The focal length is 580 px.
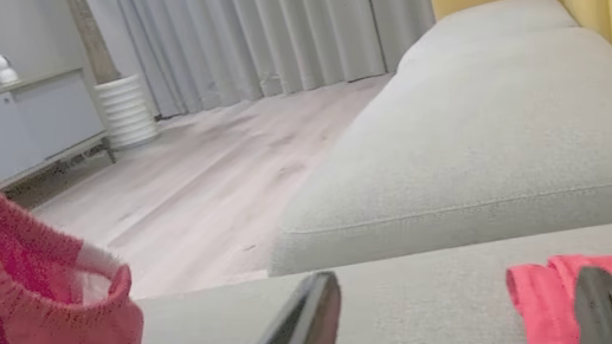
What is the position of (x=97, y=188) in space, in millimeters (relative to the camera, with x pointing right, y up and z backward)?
(-930, -89, -2970)

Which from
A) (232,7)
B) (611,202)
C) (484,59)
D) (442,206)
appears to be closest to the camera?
(611,202)

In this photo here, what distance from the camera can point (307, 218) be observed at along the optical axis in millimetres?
732

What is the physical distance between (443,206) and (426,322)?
0.314m

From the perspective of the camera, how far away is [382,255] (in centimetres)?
66.3

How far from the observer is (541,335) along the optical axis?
243mm

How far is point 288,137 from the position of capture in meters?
2.932

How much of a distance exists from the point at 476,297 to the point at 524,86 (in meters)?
0.659

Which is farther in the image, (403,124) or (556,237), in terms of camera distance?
(403,124)

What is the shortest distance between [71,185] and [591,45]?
2.718 metres

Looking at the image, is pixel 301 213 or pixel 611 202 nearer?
pixel 611 202

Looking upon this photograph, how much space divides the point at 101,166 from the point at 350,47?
1699 mm

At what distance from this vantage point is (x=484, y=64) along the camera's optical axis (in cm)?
120.4

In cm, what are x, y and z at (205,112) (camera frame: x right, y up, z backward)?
(-67.8, 40.2, -445.2)

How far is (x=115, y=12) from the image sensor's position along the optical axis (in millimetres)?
4279

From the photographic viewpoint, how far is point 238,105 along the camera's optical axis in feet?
14.313

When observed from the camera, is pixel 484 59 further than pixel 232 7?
No

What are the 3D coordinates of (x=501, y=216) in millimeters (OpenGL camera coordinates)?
(211, -47, -613)

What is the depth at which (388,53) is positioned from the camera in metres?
4.005

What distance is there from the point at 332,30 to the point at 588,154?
3.559 metres

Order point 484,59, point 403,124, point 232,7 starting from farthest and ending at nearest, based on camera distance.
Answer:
point 232,7 > point 484,59 > point 403,124

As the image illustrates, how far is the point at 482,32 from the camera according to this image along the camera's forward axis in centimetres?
186.9

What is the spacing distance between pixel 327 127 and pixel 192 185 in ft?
2.370
